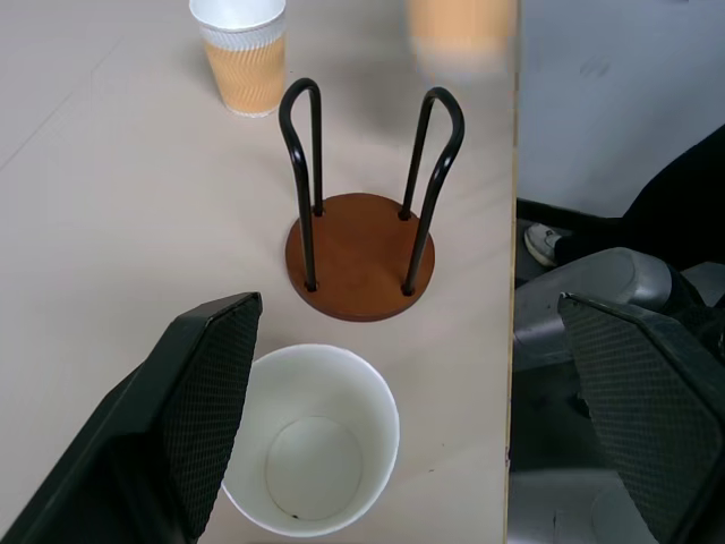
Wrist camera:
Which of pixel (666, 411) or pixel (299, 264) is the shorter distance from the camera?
Pixel (666, 411)

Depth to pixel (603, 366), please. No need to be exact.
~87 millimetres

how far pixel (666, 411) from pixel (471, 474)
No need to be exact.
~207 millimetres

